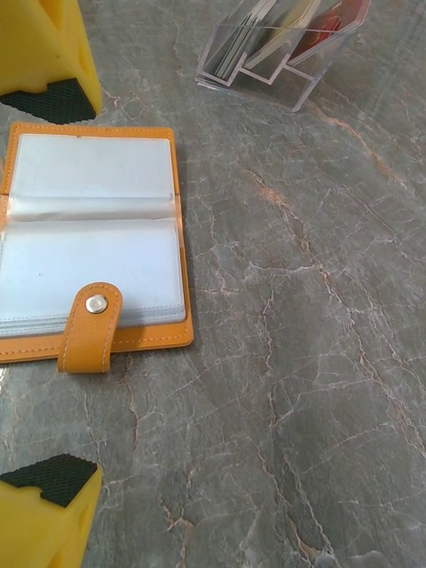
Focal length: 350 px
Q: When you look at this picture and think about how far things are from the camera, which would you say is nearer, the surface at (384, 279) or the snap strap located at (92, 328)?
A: snap strap located at (92, 328)
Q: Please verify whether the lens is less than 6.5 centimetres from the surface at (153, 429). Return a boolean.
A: False
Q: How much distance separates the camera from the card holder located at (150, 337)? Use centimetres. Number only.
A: 16.7
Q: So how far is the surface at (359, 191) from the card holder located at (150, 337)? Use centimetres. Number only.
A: 18.3
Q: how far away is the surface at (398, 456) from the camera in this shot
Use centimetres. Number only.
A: 15.7
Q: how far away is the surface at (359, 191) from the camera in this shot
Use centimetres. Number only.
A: 24.8
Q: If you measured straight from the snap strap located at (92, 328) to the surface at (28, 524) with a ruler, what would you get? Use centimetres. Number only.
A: 9.0
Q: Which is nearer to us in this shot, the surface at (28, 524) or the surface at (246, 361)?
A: surface at (28, 524)
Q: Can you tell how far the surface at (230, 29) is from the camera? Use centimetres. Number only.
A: 26.2
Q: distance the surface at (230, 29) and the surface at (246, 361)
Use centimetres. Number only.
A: 25.0
